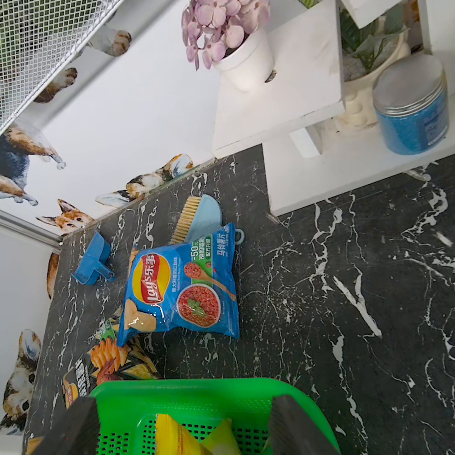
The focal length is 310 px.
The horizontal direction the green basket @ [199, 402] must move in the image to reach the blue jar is right.
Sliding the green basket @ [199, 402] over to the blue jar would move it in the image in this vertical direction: up.
